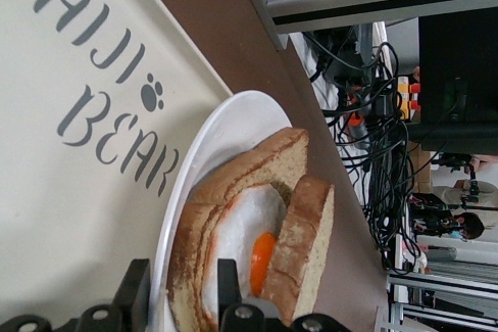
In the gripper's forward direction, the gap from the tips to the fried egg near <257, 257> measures 5.4cm.
